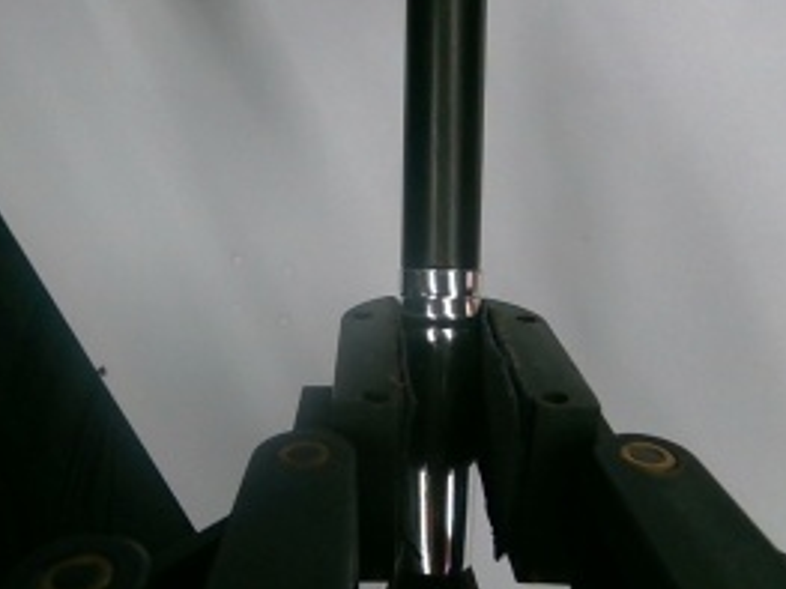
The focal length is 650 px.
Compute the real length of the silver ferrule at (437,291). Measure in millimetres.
Approximately 10 mm
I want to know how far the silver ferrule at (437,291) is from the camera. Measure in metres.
Approximately 0.086 m
